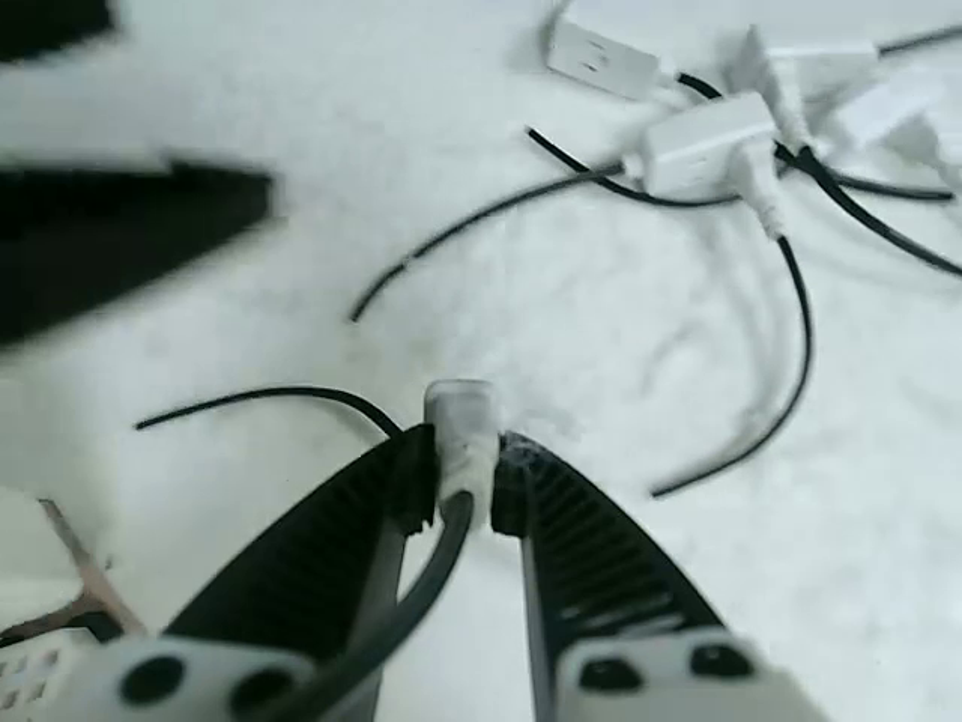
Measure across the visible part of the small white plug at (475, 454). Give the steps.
Real span: about 1.1 cm
Opposite edges: (438, 454), (496, 454)
Span in the image = 496 - 438 = 58 px
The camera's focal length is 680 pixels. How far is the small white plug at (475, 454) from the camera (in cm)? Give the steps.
Distance = focal length * real span / span in the image = 680 * 1.1 / 58 = 12.9 cm
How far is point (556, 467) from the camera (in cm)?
12.4
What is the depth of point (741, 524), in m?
0.236
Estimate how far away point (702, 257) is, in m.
0.274
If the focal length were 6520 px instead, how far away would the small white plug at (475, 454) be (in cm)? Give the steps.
Distance = focal length * real span / span in the image = 6520 * 1.1 / 58 = 123.7 cm
